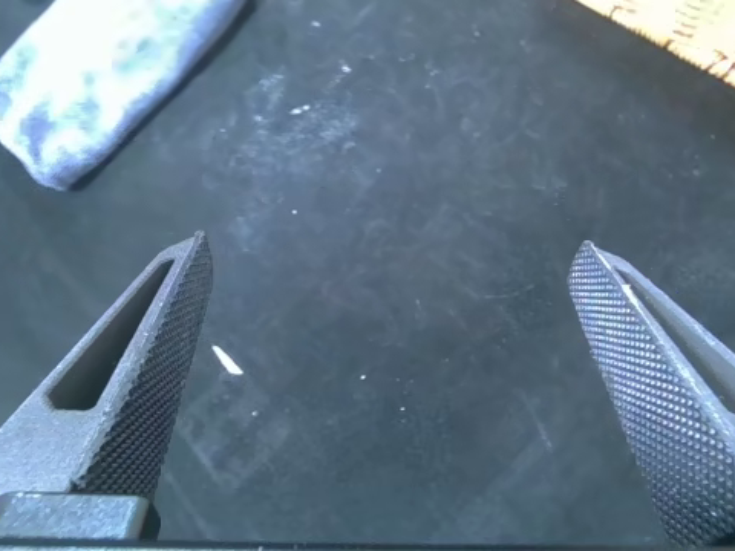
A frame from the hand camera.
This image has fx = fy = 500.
(1) Can you tell how far pixel [650, 417] is from the camera, in mm? Roughly is fine. Write numbers in words.
Solution: ninety-seven millimetres
(2) So how far away from us is pixel [43, 227] in this picture, in mm? Roughly is fine. Write numbers in words.
Solution: three hundred eleven millimetres
(3) I'd like the distance from the camera to pixel [414, 438]. In mm, please. Roughly is fine. Write numbers in words.
Solution: two hundred thirty-one millimetres
(4) how far pixel [360, 358] from pixel [43, 227]
In mm, please. Roughly is fine. Write numbers in words.
Solution: two hundred twenty-six millimetres
(5) Not the pixel distance, the real one: how far is pixel [657, 193] from pixel [691, 132], in mm? Roughly is fine. Write numbers in words.
Solution: thirty-four millimetres
(6) Distance of pixel [650, 417] relative to pixel [414, 438], in mm? Roughly is fine. Write numbers in words.
Solution: one hundred forty-six millimetres
(7) Can you tell how far pixel [349, 95] is from the camera, in mm? Roughly is fine. Write numbers in words.
Solution: two hundred eighty-two millimetres
(8) Where along the depth axis is pixel [360, 358], counting from the camera, in mm? Roughly is fine. Write numbers in words.
Solution: two hundred forty-six millimetres
